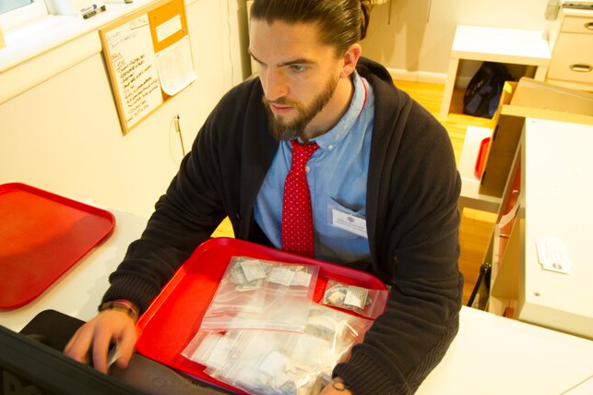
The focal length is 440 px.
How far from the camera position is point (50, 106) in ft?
4.74

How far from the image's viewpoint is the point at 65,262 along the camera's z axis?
0.96m

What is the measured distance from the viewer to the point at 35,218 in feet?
3.42

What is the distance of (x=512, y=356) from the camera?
833 millimetres

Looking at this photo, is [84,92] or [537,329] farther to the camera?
[84,92]

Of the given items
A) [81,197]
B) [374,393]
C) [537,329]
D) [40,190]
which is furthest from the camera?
[81,197]

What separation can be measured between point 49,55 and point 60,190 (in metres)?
0.47

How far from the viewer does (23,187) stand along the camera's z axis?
112 centimetres

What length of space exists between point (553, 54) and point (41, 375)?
3351 mm

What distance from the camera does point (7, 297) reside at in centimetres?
87

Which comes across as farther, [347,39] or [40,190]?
[40,190]

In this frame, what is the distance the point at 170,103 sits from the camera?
7.12 ft

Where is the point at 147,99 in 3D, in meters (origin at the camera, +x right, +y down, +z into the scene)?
(-0.67, -0.44, 1.96)

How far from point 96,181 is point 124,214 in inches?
27.7

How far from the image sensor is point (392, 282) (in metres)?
1.05

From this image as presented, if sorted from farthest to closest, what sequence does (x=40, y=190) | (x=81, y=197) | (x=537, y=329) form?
1. (x=81, y=197)
2. (x=40, y=190)
3. (x=537, y=329)

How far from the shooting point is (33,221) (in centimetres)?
103

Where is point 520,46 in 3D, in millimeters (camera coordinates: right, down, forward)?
(1491, -1005, 3018)

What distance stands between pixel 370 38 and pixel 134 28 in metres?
2.35

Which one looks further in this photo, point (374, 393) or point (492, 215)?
point (492, 215)

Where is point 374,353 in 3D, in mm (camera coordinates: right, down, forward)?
(131, 260, 736)

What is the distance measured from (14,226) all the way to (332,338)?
789 millimetres

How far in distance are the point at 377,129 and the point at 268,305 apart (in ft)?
1.37
